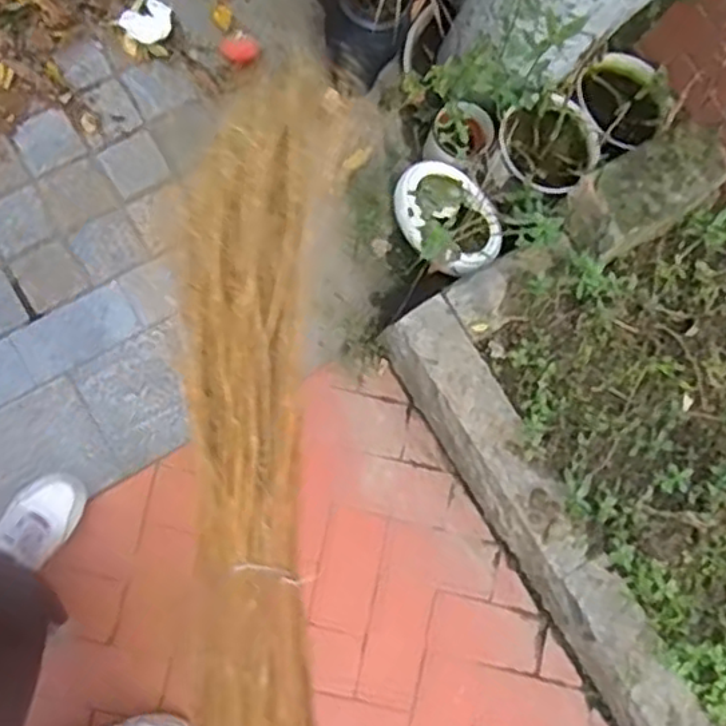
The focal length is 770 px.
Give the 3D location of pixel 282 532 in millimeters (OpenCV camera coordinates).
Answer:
(-62, 127, 566)

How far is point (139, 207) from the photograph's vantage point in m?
1.323

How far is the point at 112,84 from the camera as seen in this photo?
135.0cm

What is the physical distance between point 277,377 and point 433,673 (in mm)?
791

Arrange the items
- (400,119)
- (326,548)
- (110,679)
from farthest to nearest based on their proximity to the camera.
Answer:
(400,119), (326,548), (110,679)

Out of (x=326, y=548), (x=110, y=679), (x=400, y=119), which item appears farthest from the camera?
(x=400, y=119)

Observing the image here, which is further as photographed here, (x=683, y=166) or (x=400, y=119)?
(x=400, y=119)

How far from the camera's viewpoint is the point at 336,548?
4.197 feet

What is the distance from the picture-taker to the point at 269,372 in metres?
0.672

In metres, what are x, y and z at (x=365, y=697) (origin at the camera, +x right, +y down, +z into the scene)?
(0.000, 0.537, 1.227)

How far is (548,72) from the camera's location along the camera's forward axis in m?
1.197

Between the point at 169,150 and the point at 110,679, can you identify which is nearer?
the point at 110,679

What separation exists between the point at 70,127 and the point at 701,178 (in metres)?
1.033

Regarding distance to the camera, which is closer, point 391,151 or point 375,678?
point 375,678

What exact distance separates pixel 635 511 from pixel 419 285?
49.7 centimetres

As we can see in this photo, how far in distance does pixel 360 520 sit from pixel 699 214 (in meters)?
0.735

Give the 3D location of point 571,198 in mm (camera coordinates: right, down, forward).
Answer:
(315, -252, 1238)

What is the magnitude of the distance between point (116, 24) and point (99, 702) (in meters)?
1.151

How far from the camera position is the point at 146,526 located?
4.020 feet

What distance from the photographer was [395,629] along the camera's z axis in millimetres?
1267

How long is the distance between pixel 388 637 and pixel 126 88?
1.056 m

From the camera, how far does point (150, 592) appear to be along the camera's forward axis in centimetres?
119.9

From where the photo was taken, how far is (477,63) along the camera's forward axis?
1237 mm
